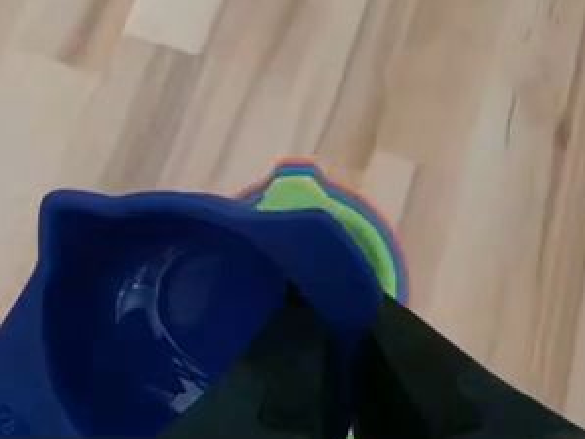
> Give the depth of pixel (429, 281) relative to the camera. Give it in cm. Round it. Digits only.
30
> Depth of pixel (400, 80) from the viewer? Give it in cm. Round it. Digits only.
32
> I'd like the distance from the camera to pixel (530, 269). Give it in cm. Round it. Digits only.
31
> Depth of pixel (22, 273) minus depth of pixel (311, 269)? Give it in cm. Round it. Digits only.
19
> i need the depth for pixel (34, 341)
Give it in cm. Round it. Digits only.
10
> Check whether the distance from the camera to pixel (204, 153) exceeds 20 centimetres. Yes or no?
yes
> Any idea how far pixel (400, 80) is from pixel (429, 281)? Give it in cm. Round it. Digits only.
10
